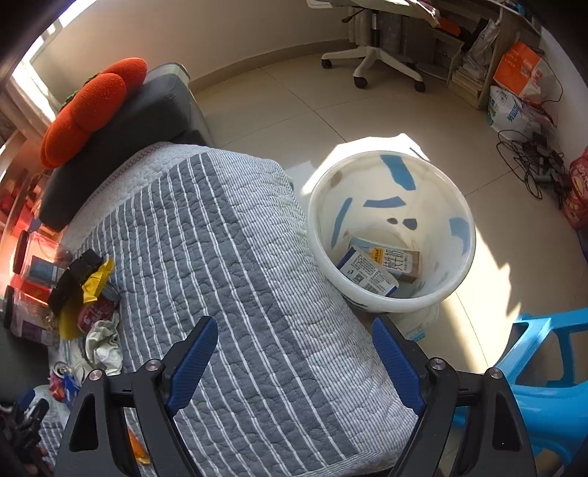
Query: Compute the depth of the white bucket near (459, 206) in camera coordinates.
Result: It's about 22.6 cm away.
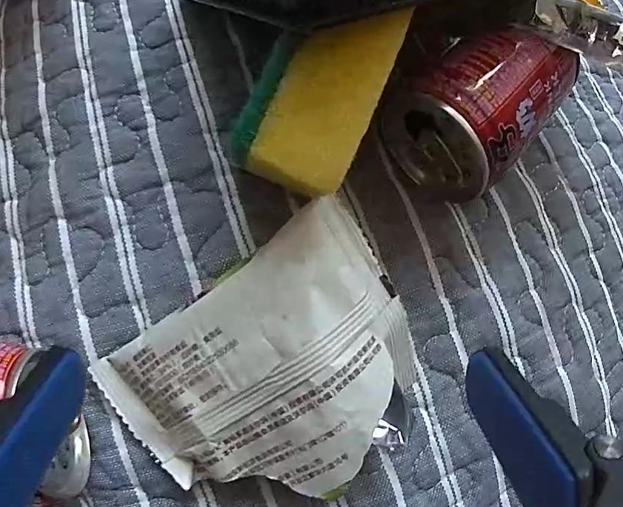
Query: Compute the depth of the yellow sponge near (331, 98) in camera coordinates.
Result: It's about 11.8 cm away.
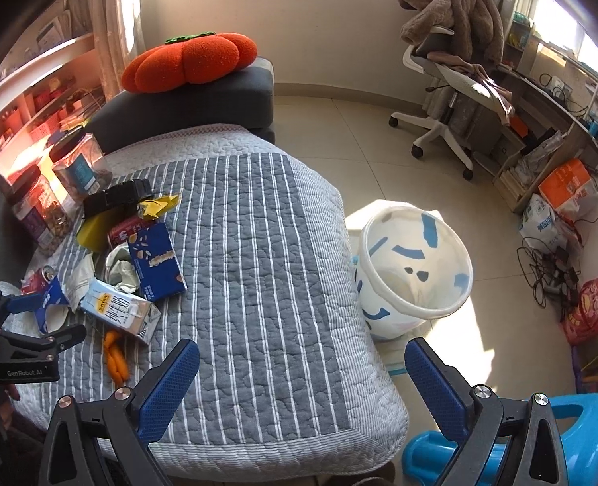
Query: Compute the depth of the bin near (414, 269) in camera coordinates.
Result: It's about 50.6 cm away.
